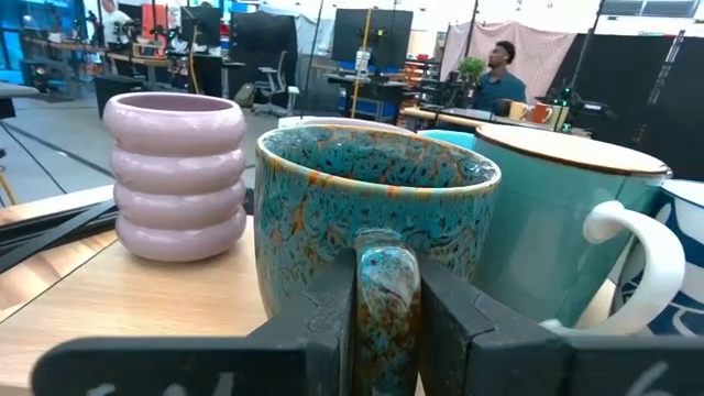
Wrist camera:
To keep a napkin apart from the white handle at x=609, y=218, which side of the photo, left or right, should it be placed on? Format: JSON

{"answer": "left"}

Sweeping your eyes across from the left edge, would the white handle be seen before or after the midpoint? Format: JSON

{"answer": "after"}

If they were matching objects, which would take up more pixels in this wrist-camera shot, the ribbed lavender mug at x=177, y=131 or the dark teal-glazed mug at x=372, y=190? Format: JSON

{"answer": "the dark teal-glazed mug"}

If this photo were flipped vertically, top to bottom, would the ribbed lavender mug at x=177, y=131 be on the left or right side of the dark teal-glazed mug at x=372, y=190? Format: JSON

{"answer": "left"}

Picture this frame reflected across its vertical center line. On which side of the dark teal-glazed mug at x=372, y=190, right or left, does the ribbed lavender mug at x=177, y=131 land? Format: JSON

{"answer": "right"}

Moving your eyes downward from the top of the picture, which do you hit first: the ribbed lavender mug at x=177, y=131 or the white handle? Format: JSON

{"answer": "the ribbed lavender mug"}

